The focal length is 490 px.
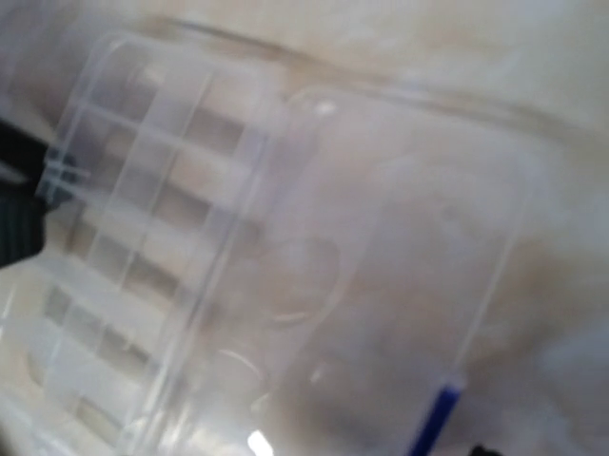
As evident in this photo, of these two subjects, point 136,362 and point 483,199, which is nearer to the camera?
point 483,199

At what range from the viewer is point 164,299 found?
146 millimetres

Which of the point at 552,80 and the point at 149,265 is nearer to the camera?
the point at 552,80

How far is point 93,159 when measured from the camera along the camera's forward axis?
163 mm

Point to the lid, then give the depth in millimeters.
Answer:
[409,238], 125 millimeters

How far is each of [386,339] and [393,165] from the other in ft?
0.15

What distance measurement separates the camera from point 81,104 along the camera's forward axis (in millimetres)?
169

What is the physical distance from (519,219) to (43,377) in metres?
0.16

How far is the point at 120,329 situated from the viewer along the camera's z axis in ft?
0.49

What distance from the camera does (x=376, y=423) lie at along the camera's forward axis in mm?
121

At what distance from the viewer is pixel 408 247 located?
0.12m

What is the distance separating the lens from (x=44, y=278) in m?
0.16

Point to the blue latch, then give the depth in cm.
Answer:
[438, 418], 11.6 cm

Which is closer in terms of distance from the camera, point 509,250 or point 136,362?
point 509,250

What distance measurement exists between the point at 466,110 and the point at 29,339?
0.17 m

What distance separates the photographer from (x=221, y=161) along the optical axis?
146 millimetres

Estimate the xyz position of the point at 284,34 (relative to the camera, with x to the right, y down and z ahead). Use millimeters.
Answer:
(-5, -60, 145)

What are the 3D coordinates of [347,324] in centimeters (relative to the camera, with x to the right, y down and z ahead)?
(1.3, 2.5, 12.7)

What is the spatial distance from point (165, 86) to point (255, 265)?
0.07m
